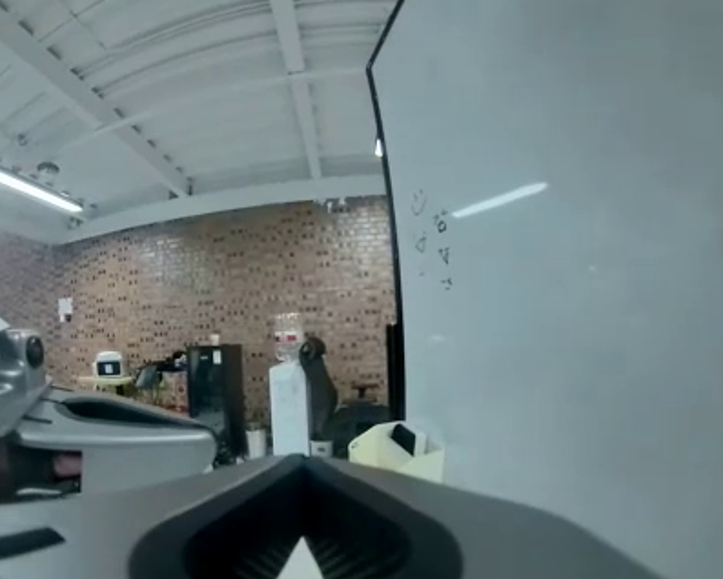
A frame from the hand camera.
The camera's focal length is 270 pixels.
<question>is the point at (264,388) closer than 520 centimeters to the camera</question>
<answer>Yes.</answer>
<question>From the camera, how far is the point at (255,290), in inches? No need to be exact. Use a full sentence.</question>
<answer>The distance from the camera to the point at (255,290) is 101 inches.</answer>
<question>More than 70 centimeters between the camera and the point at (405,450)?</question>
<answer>No.</answer>
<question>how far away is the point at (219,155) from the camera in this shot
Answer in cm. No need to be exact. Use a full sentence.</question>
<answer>From where the picture was taken, the point at (219,155) is about 240 centimeters away.</answer>
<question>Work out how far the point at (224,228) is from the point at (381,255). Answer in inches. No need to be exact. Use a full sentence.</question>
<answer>A straight line from the point at (224,228) to the point at (381,255) would be 65 inches long.</answer>
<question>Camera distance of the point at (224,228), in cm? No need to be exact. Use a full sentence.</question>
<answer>The z-distance from the camera to the point at (224,228) is 264 centimeters.</answer>
